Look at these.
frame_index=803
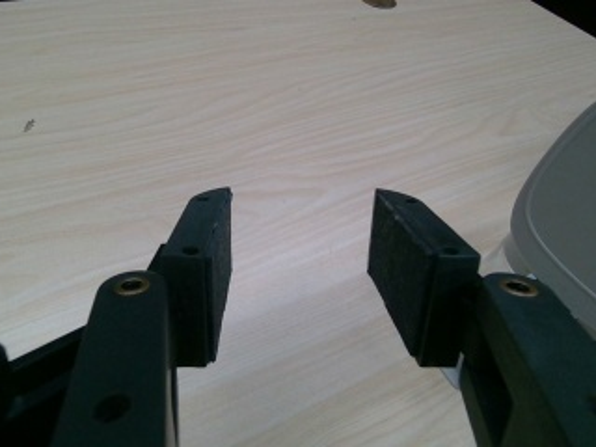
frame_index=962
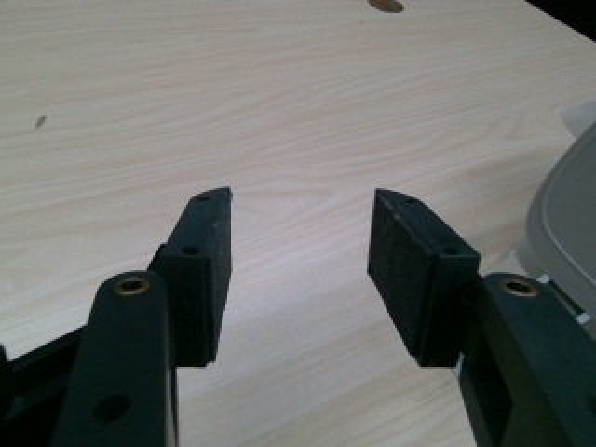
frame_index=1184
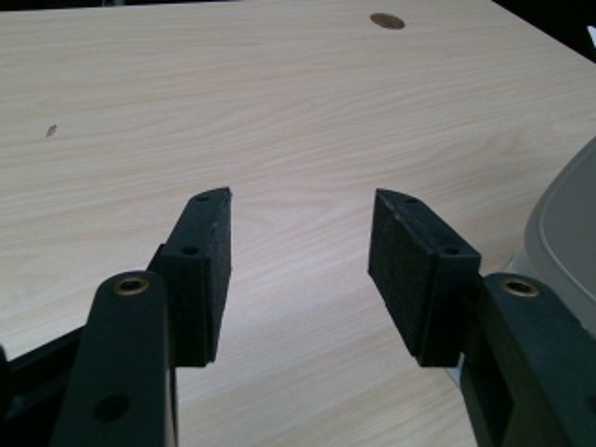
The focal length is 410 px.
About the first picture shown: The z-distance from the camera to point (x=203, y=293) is 8.1 centimeters.
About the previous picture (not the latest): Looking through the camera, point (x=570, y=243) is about 16.3 centimeters away.
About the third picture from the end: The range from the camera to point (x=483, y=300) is 7.5 centimeters.
